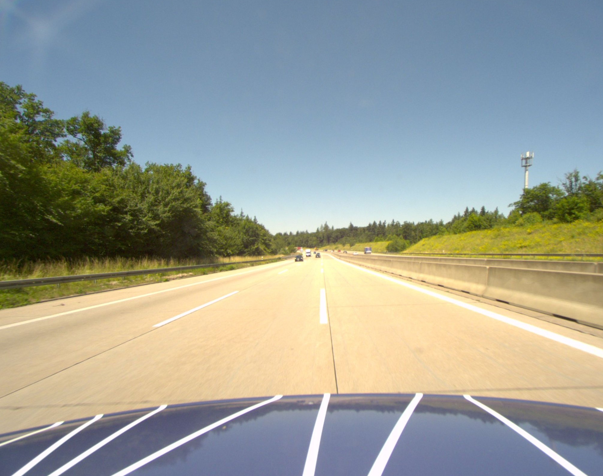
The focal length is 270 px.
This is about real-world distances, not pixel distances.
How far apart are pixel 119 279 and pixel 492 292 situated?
1918cm

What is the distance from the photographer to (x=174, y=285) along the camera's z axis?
17.0m

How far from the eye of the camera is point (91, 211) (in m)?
19.0

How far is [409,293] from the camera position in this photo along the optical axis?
1039cm

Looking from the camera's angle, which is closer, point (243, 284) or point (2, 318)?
point (2, 318)

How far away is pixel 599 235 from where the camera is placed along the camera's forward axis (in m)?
29.0

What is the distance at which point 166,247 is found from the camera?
28.2m

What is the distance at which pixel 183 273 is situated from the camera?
78.3ft

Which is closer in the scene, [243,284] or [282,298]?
[282,298]

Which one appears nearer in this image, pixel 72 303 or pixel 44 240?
pixel 72 303

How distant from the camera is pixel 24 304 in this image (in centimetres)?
1080

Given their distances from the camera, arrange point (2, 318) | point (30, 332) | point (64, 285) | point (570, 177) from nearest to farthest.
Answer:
point (30, 332), point (2, 318), point (64, 285), point (570, 177)

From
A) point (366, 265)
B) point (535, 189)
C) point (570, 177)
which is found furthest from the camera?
point (535, 189)

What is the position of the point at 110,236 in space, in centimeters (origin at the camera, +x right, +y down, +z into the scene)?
(-1376, 3, 2149)

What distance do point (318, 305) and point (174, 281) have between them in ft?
48.7

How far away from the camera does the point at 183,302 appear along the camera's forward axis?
34.4 feet

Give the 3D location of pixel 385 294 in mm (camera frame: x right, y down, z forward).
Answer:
(3338, 2236, 10207)

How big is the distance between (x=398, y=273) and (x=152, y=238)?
21244mm

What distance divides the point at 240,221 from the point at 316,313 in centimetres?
7002

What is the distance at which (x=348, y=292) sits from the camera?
11.4 metres

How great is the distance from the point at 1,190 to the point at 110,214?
24.8 ft

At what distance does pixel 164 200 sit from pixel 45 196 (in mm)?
7327

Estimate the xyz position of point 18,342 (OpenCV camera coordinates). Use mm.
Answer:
(-5871, 2225, 6197)
